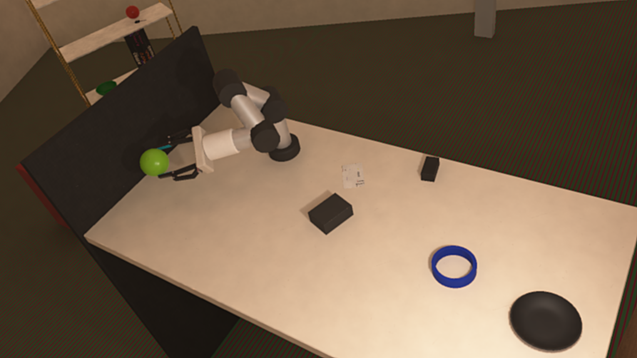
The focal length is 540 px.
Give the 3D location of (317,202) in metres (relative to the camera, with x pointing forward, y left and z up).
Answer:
(1.345, 0.002, -0.059)

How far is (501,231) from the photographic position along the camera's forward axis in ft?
3.895

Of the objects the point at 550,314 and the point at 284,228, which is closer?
the point at 550,314

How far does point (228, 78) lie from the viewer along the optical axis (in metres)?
1.291

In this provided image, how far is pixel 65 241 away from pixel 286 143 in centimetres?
170.8

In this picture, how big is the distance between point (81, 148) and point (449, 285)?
93.0 centimetres

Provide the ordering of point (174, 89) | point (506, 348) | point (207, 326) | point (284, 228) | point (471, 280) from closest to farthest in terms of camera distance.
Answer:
point (506, 348) < point (471, 280) < point (284, 228) < point (174, 89) < point (207, 326)

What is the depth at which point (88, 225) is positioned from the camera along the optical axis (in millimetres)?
1415

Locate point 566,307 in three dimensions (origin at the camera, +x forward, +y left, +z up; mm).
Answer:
(1018, -466, -241)

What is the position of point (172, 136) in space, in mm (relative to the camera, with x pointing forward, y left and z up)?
(1378, 371, 108)

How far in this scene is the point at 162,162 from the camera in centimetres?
135.2

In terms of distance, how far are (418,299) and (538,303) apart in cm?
22.9

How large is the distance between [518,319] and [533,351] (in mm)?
63

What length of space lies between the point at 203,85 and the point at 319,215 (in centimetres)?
63.3

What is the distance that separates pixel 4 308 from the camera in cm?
241.1

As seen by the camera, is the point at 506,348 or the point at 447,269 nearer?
the point at 506,348

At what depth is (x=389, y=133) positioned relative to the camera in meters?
2.798

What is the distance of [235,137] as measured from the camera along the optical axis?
131.3 cm

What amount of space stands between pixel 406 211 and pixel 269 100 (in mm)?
434

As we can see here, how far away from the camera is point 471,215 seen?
123.4 centimetres

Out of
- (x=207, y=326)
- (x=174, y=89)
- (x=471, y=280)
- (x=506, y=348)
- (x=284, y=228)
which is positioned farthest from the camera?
(x=207, y=326)

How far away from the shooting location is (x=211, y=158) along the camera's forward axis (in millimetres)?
1339

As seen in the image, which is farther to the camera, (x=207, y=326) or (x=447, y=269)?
(x=207, y=326)
